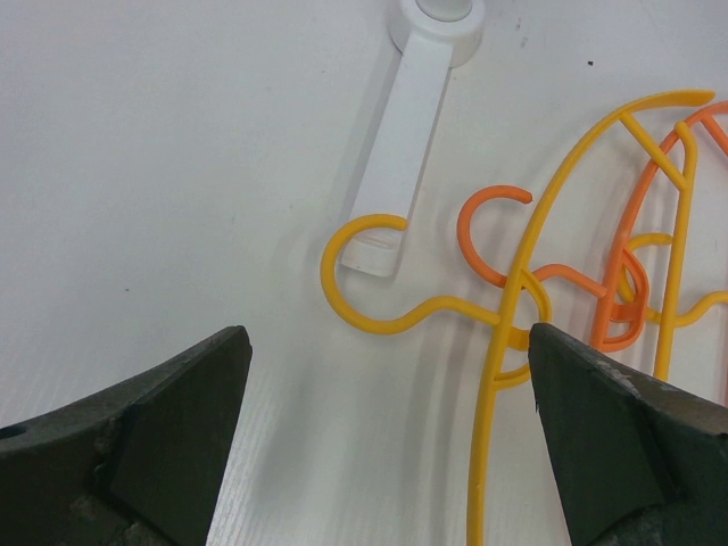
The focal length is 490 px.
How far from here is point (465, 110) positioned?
31.0 cm

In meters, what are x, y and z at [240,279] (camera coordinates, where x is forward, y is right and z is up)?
(0.258, -0.063, -0.003)

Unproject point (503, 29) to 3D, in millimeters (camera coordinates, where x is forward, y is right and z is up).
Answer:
(339, 98, 172)

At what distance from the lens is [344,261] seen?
0.242 meters

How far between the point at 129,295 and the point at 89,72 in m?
0.143

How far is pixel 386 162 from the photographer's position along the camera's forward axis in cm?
26.9

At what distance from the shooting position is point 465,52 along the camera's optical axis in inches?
12.39

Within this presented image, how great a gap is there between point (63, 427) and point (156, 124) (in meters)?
0.247

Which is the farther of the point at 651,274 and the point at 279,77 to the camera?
the point at 279,77

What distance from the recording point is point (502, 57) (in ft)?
1.079

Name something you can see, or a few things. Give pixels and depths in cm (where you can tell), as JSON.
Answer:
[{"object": "white table", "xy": [110, 171], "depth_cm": 27.4}, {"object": "yellow hanger hook", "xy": [328, 270]}]

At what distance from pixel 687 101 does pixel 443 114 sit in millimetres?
163

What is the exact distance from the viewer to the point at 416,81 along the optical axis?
0.290 meters

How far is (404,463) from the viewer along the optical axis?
0.232 metres

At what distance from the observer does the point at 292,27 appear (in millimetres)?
321

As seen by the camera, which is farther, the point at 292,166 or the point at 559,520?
the point at 292,166

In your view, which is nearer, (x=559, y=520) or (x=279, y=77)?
(x=559, y=520)

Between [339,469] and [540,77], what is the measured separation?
0.277 metres
